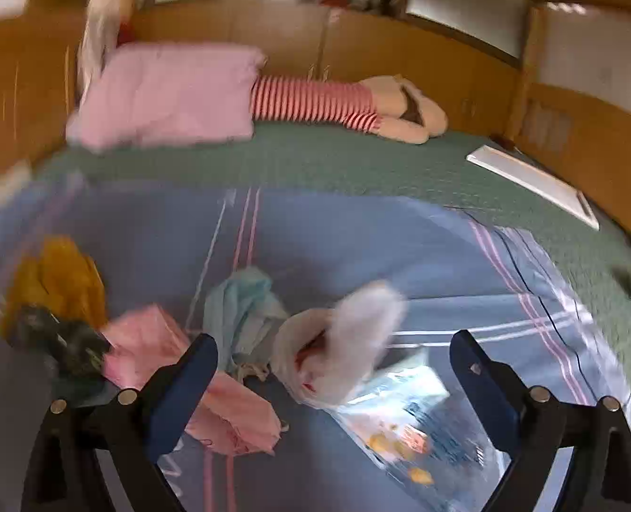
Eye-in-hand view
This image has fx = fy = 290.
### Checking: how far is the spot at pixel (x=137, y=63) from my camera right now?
Depth: 59.3 centimeters.

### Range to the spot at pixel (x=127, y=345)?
Around 15.9 centimeters.

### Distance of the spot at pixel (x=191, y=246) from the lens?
About 31.2 centimeters.

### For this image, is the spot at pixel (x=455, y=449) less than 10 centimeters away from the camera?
No.

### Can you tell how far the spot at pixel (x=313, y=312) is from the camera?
The depth is 17.6 centimeters.

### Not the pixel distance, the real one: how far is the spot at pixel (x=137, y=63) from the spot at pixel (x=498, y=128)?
It's about 167.5 centimeters.

